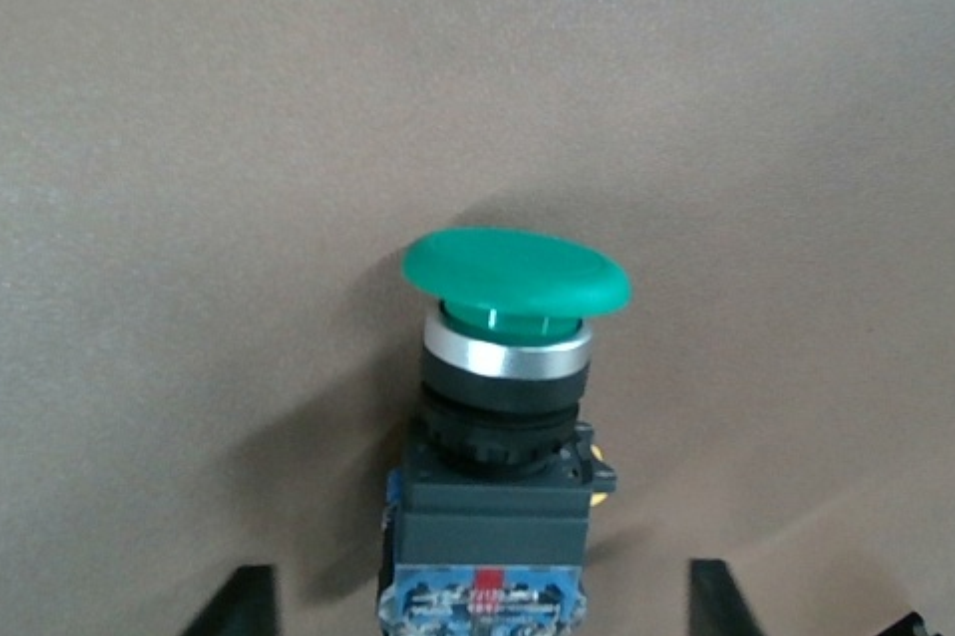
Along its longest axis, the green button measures 1.5 in.
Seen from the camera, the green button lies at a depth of 4.9 in.
